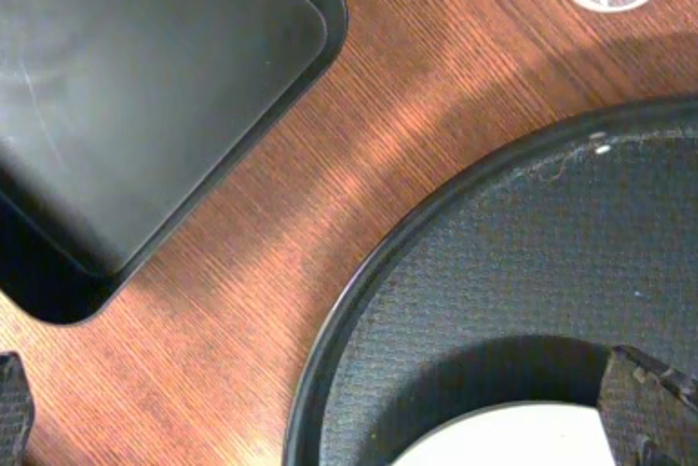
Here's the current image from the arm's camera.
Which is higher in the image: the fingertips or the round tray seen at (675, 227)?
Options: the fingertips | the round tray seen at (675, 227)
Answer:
the round tray seen at (675, 227)
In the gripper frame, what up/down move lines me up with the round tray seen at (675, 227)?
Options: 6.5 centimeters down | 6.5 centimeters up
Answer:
6.5 centimeters down
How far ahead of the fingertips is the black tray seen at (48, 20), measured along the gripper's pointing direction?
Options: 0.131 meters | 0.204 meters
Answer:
0.204 meters
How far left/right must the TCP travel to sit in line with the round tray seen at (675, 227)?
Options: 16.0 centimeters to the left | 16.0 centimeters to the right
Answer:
16.0 centimeters to the right
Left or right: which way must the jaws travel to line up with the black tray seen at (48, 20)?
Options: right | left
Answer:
left
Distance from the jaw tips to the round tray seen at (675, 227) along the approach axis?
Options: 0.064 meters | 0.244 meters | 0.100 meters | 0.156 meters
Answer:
0.156 meters
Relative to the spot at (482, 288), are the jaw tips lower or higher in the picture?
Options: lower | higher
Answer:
lower
